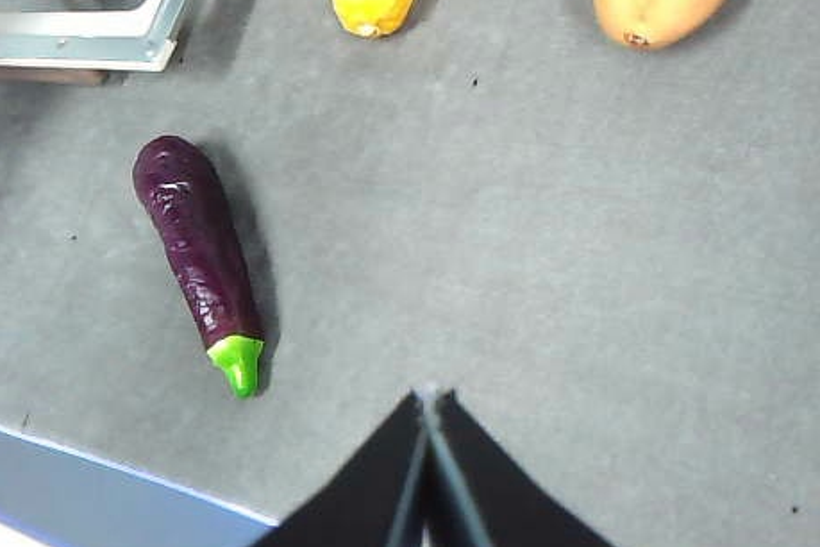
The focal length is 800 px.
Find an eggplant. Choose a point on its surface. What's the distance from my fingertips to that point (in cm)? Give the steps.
Where the fingertips would meet: at (435, 410), depth ≈ 13.4 cm
Eggplant: at (177, 185), depth ≈ 45.7 cm
Ahead = object depth − fingertip depth = 45.7 − 13.4 = 32.3 cm
Right of the fingertips ≈ -14.6 cm
Down from the fingertips ≈ -6.5 cm
Distance = √(ahead² + right² + down²) = √(32.3² + (-14.6)² + (-6.5)²) = 36.0 cm
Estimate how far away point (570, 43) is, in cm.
44.5
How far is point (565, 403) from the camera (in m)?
0.379
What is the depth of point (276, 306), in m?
0.452
